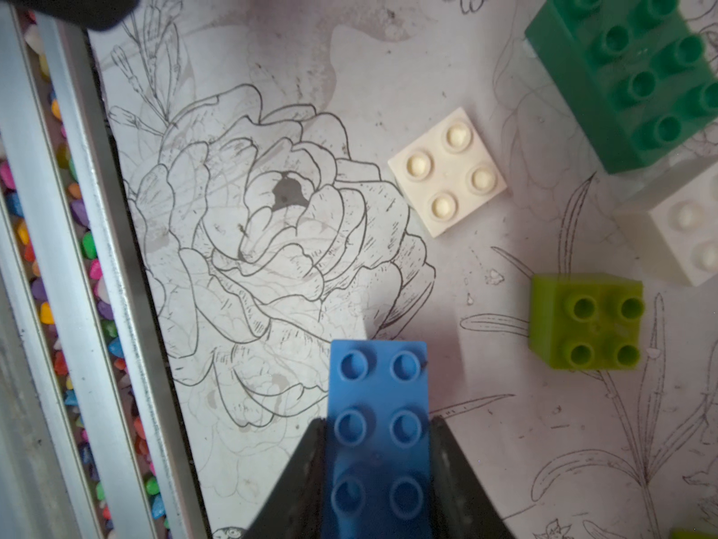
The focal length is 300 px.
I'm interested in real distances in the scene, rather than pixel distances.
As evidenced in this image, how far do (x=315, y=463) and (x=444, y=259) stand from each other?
0.09m

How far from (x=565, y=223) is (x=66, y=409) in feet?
0.81

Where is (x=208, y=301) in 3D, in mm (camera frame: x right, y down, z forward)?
(-68, 13, 143)

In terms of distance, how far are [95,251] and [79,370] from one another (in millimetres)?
55

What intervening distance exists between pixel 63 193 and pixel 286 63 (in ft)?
0.37

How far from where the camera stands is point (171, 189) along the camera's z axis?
0.14 metres

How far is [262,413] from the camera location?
0.15 meters

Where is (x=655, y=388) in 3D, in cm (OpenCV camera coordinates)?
(13.1, 4.9, 12.6)

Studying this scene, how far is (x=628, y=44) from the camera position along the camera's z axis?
90 mm

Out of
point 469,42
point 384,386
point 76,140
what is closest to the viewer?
point 384,386

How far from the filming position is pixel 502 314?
129 millimetres

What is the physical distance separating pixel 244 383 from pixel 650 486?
193mm

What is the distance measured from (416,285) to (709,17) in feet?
0.48

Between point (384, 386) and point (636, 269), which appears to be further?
point (636, 269)

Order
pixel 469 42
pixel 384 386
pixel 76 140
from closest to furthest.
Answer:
pixel 384 386, pixel 469 42, pixel 76 140

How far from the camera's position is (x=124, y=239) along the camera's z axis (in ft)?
0.47

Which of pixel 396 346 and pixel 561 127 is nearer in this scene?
pixel 396 346

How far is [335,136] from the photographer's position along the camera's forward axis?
12.6cm

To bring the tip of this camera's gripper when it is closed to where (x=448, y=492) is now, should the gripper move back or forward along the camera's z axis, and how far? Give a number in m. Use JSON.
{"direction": "back", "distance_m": 0.028}

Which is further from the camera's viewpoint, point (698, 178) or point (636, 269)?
point (636, 269)

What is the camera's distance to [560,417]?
0.13 meters

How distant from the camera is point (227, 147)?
0.433 feet

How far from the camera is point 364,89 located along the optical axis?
12.2 cm

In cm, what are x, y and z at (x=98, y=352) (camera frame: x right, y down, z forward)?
(-12.3, 3.6, 15.2)

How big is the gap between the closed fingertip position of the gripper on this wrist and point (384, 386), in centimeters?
1.6

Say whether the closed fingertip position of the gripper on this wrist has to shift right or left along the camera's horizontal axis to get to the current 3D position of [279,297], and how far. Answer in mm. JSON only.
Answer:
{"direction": "left", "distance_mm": 42}

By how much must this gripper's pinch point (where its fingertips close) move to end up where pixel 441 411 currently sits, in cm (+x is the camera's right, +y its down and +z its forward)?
(3.2, 1.2, 4.3)
